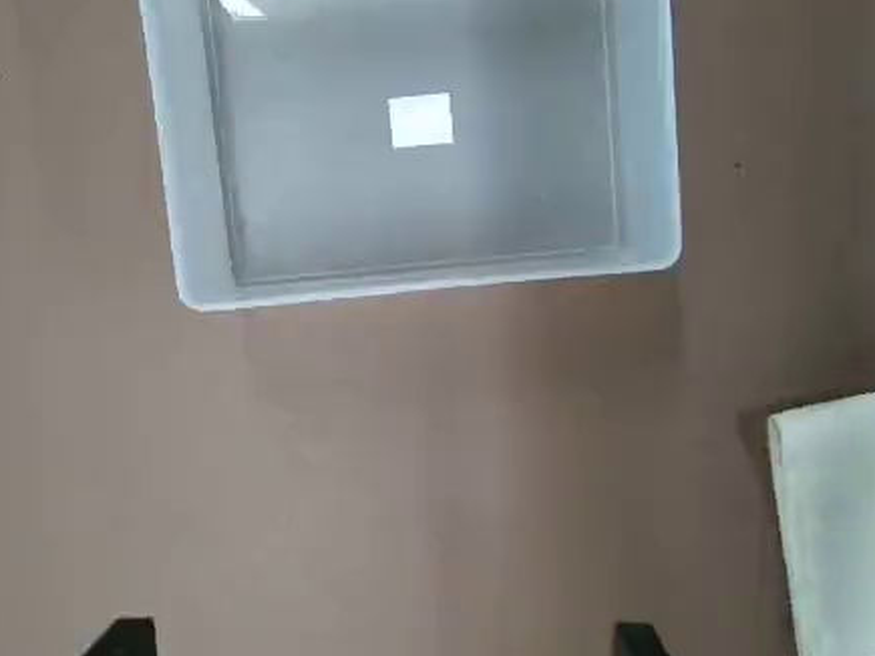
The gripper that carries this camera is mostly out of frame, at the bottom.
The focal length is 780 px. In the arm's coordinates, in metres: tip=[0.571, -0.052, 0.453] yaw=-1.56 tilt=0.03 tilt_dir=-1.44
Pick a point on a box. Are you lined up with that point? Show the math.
Box: pixel (411, 280)
Spot straight below the gripper: (416, 374)
Gap right in the picture ≈ -0.002 m
Gap up in the picture ≈ 0.072 m
Picture right, in the arm's axes = (cos(yaw), sin(yaw)) = (cos(-1.56), sin(-1.56)) = (0.011, -1.000)
Picture up, in the arm's axes = (-sin(yaw), cos(yaw)) = (1.000, 0.011)
Move = gap right × picture right + gap up × picture up = -0.002 × (0.011, -1.000) + 0.072 × (1.000, 0.011) = (0.072, 0.003) m
Goal = tip + move = (0.571, -0.052) + (0.072, 0.003) = (0.643, -0.049) m
Length of the move = √(0.072² + 0.003²) = 0.072 m
Lined up (within 0.02 m)? 0.072 ≥ 0.02, so no
